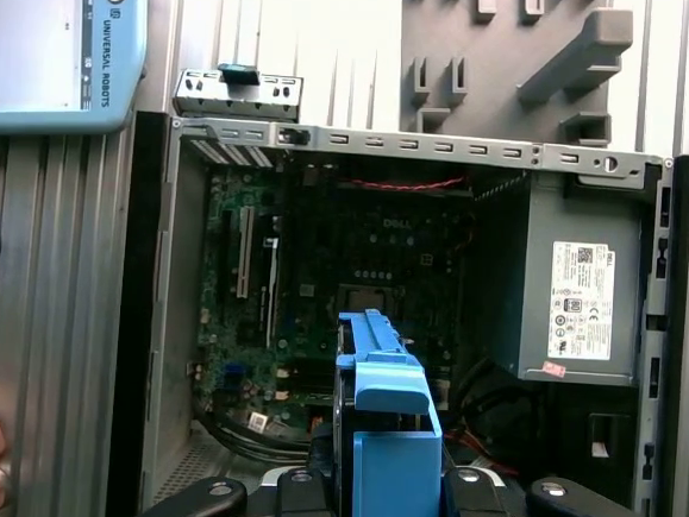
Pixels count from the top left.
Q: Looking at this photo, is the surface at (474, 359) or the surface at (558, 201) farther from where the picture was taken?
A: The surface at (474, 359) is the farther one.
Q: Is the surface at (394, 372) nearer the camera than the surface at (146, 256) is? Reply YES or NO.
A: YES.
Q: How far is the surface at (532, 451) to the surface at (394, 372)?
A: I'd say 40.9 centimeters.
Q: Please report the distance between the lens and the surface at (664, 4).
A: About 47.5 centimeters from the camera.
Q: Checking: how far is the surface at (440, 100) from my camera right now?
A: 46.3 centimeters or so.
